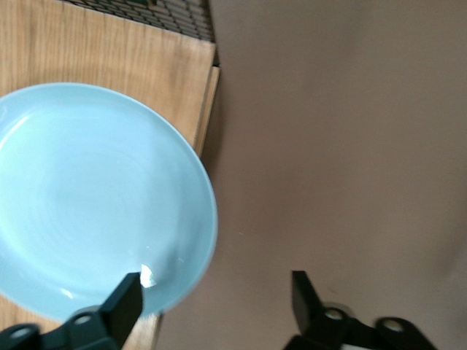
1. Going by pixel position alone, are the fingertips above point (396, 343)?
Yes.
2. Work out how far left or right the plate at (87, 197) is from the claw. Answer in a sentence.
Lining my fingers up with the plate at (87, 197) takes a sideways move of 3.7 inches to the left.
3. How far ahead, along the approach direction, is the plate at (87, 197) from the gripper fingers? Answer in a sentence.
Along the gripper's pointing direction, the plate at (87, 197) lies ahead of the fingertips by 1.7 inches.
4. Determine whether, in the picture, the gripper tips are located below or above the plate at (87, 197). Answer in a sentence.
The gripper tips appear below the plate at (87, 197) in the picture.
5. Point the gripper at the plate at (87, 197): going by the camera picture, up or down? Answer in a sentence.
In the gripper's camera frame, the direction toward the plate at (87, 197) is up.
